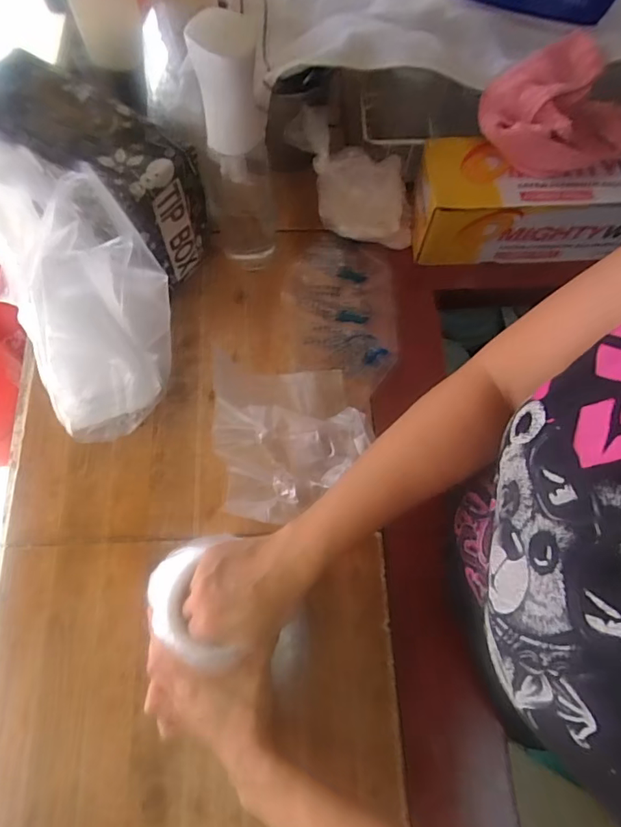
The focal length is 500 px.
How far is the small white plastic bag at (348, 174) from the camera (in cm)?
62.6
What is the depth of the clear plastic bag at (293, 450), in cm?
54.0
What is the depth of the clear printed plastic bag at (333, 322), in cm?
63.2
